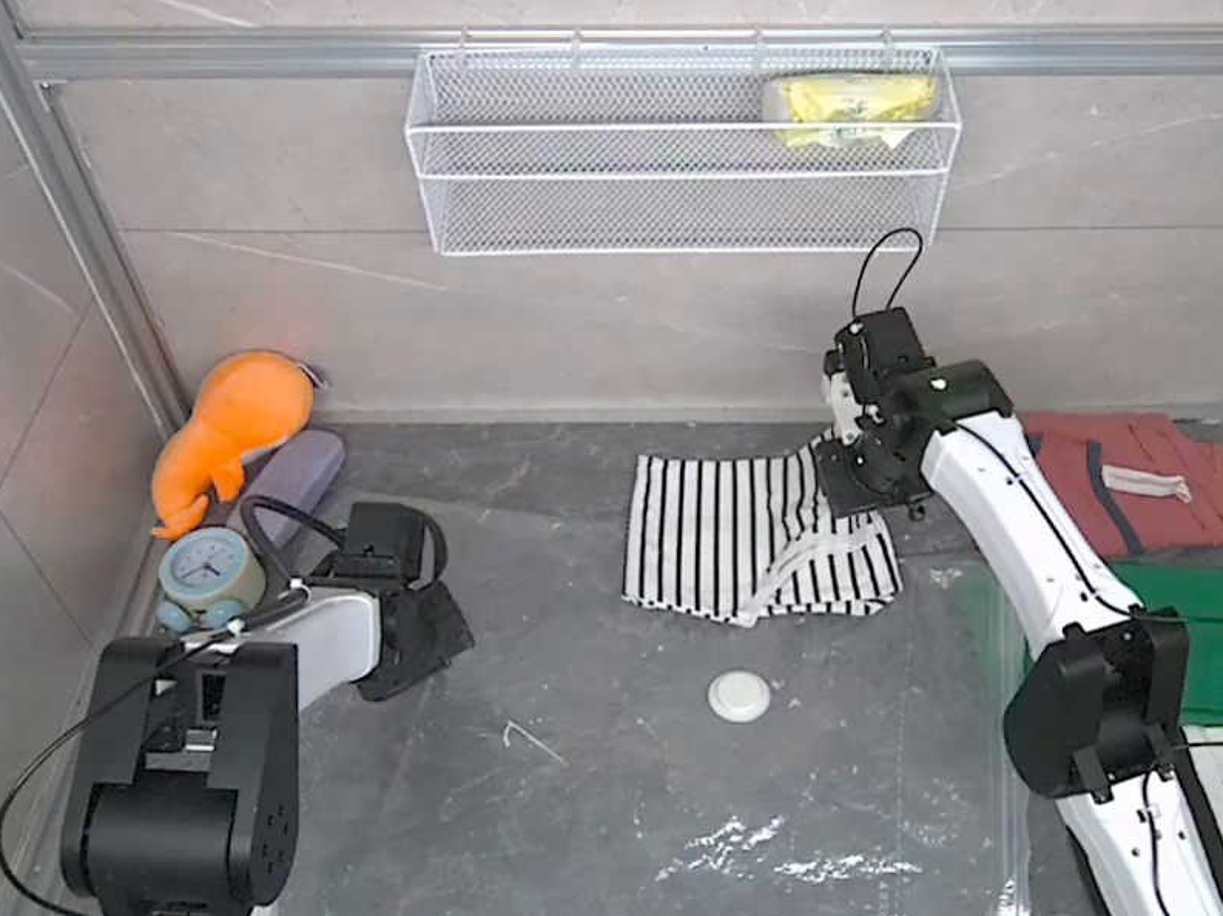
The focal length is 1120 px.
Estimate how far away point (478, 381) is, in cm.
124.6
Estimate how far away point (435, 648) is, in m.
0.936
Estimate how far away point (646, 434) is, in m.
1.228
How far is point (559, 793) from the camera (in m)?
0.945
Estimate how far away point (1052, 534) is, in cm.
73.5
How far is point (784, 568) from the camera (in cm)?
105.7
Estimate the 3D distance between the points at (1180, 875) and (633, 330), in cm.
72.8
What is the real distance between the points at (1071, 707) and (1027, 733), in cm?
4.4
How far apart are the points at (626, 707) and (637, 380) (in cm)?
39.3
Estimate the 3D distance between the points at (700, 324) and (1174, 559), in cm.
53.3
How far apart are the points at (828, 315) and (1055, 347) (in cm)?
25.2
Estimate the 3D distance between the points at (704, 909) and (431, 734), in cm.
28.3
